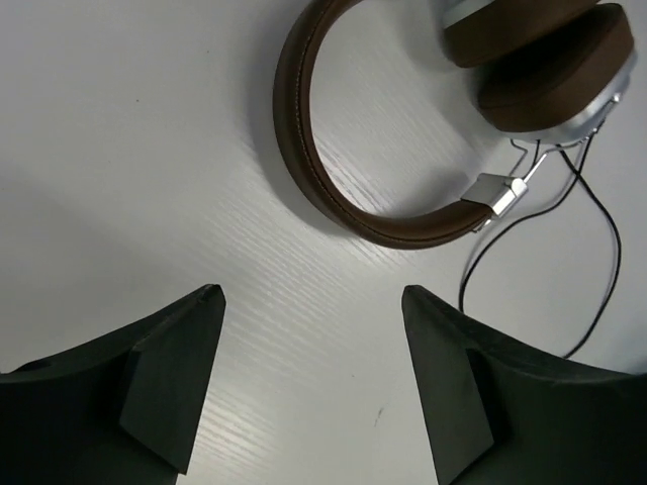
Under 11 centimeters from the camera, the surface at (x=506, y=118)? No.
Depth difference? the surface at (x=263, y=346) vs. the surface at (x=100, y=263). Measure in cm. Just the number. 4
From where this photo was taken, how far away is the surface at (x=55, y=322) in cm? Just the number. 18
What's the z-distance of the surface at (x=173, y=323) from the camera in cm? Just the number. 10
Find out if the surface at (x=256, y=413) is farther than 49 centimeters from the camera No.
